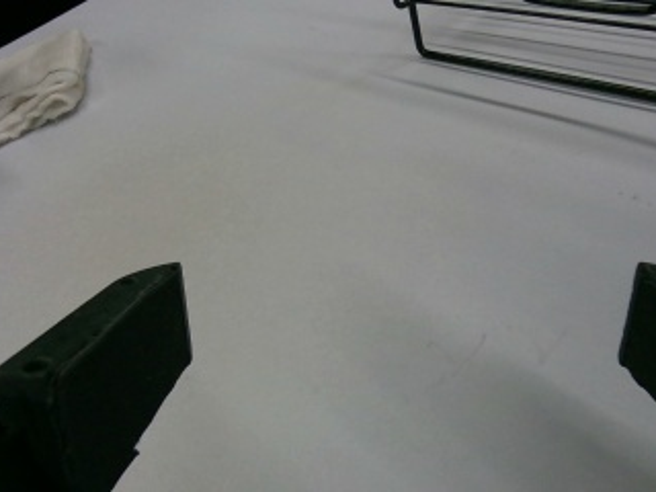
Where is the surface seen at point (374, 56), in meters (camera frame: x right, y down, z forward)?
(0.029, -0.119, 0.277)

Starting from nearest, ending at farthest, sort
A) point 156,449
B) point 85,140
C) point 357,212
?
point 156,449 < point 357,212 < point 85,140

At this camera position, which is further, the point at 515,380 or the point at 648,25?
the point at 648,25

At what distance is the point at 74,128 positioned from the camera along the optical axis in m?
0.336

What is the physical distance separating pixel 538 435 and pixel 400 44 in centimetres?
24.0

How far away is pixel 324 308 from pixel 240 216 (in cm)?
7.4

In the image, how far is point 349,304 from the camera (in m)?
0.168

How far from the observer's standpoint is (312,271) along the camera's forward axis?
18.3cm

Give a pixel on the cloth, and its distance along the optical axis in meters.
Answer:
(11,87), 0.412 meters

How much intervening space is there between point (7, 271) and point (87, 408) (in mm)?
230

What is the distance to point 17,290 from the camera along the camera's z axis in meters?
0.235

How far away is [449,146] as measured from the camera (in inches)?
8.08

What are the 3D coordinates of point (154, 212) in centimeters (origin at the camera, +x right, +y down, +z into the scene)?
(-9.0, -1.8, 24.2)

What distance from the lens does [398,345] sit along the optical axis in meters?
0.151

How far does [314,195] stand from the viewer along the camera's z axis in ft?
0.694

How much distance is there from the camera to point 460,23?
27.1cm

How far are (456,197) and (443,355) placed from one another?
0.071 meters

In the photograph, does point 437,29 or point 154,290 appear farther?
point 437,29
